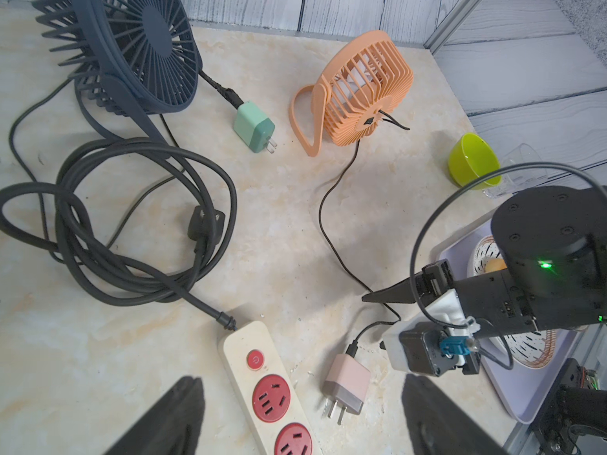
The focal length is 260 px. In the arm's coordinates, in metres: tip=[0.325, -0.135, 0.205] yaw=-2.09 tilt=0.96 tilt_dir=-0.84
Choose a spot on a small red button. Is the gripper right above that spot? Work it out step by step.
Small red button: at (254, 355)
Spot straight below the gripper: (214, 367)
Error right in the picture ≈ 0.030 m
Error up in the picture ≈ 0.009 m
Picture right, in the arm's axes = (cos(yaw), sin(yaw)) = (cos(-2.09), sin(-2.09)) = (-0.496, -0.868)
Picture up, in the arm's axes = (-sin(yaw), cos(yaw)) = (0.868, -0.496)
Move = error right × picture right + error up × picture up = 0.030 × (-0.496, -0.868) + 0.009 × (0.868, -0.496) = (-0.007, -0.031) m
Goal = tip + move = (0.325, -0.135) + (-0.007, -0.031) = (0.318, -0.166) m
Distance to move = √((-0.007)² + (-0.031)²) = 0.032 m
Lined up (within 0.02 m)? 0.032 ≥ 0.02, so no
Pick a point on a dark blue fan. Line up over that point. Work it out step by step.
Dark blue fan: at (126, 25)
Spot straight below the gripper: (214, 367)
Error right in the picture ≈ -0.116 m
Error up in the picture ≈ 0.245 m
Picture right, in the arm's axes = (cos(yaw), sin(yaw)) = (cos(-2.09), sin(-2.09)) = (-0.496, -0.868)
Picture up, in the arm's axes = (-sin(yaw), cos(yaw)) = (0.868, -0.496)
Move = error right × picture right + error up × picture up = -0.116 × (-0.496, -0.868) + 0.245 × (0.868, -0.496) = (0.270, -0.021) m
Goal = tip + move = (0.325, -0.135) + (0.270, -0.021) = (0.595, -0.156) m
Distance to move = √(0.270² + (-0.021)²) = 0.271 m
Lined up before moving (within 0.02 m)? 0.271 ≥ 0.02, so no
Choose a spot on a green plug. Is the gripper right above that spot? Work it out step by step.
Green plug: at (254, 126)
Spot straight below the gripper: (214, 367)
Error right in the picture ≈ 0.012 m
Error up in the picture ≈ 0.247 m
Picture right, in the arm's axes = (cos(yaw), sin(yaw)) = (cos(-2.09), sin(-2.09)) = (-0.496, -0.868)
Picture up, in the arm's axes = (-sin(yaw), cos(yaw)) = (0.868, -0.496)
Move = error right × picture right + error up × picture up = 0.012 × (-0.496, -0.868) + 0.247 × (0.868, -0.496) = (0.208, -0.133) m
Goal = tip + move = (0.325, -0.135) + (0.208, -0.133) = (0.533, -0.268) m
Distance to move = √(0.208² + (-0.133)²) = 0.247 m
Lined up (within 0.02 m)? 0.247 ≥ 0.02, so no
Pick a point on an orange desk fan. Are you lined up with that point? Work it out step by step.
Orange desk fan: at (361, 87)
Spot straight below the gripper: (214, 367)
Error right in the picture ≈ 0.125 m
Error up in the picture ≈ 0.289 m
Picture right, in the arm's axes = (cos(yaw), sin(yaw)) = (cos(-2.09), sin(-2.09)) = (-0.496, -0.868)
Picture up, in the arm's axes = (-sin(yaw), cos(yaw)) = (0.868, -0.496)
Move = error right × picture right + error up × picture up = 0.125 × (-0.496, -0.868) + 0.289 × (0.868, -0.496) = (0.189, -0.252) m
Goal = tip + move = (0.325, -0.135) + (0.189, -0.252) = (0.514, -0.387) m
Distance to move = √(0.189² + (-0.252)²) = 0.315 m
Lined up (within 0.02 m)? 0.315 ≥ 0.02, so no
